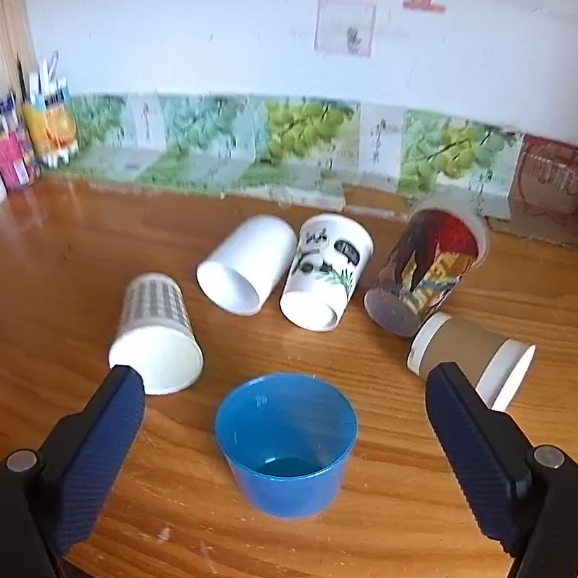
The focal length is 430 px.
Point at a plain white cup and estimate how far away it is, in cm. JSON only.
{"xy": [248, 264], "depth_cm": 36.9}
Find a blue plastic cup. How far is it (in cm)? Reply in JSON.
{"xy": [285, 443], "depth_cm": 26.8}
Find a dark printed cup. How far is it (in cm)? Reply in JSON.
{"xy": [423, 274], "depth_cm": 34.0}
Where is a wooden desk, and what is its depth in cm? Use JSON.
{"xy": [421, 564], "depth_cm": 21.5}
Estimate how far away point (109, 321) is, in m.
0.388
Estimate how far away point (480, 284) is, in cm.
41.2
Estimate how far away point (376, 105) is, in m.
0.516
